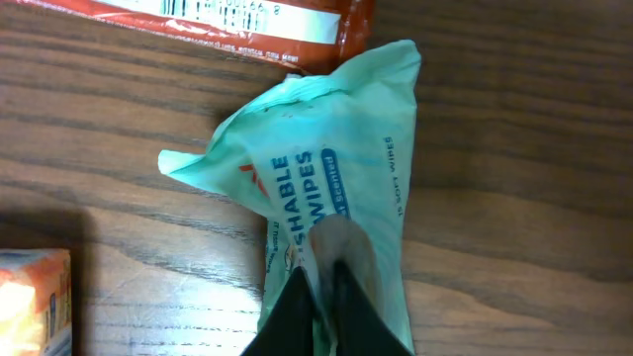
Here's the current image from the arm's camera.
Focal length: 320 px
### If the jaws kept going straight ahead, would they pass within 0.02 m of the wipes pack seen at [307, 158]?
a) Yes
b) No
b) No

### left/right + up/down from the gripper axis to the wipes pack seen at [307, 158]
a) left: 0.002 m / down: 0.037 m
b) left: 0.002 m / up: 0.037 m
b) left: 0.002 m / up: 0.037 m

